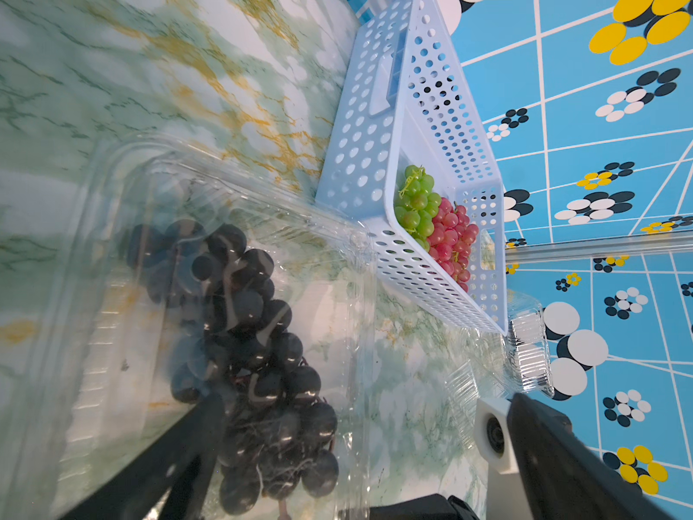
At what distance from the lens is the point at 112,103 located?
0.462 ft

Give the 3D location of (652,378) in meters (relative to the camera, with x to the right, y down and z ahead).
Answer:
(0.660, 0.241, 0.609)

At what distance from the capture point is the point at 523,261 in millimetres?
830

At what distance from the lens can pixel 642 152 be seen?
453 millimetres

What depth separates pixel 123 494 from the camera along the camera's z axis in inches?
2.63

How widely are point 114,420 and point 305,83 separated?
0.243 metres

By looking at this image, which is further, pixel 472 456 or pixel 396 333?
pixel 472 456

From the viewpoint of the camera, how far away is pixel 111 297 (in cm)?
13.8

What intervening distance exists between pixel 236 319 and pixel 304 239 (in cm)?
10.0

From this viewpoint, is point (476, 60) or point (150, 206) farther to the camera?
point (476, 60)

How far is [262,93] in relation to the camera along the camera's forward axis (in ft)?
0.684

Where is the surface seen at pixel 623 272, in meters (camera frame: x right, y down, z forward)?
(0.685, 0.029, 0.689)

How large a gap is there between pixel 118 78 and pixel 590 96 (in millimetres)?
533

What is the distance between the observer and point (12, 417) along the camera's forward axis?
0.376ft

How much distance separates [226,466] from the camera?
0.453 feet

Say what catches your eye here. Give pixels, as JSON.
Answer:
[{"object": "clear clamshell", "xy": [79, 280]}]

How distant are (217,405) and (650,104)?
0.600 m

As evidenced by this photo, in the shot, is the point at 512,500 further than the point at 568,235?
No
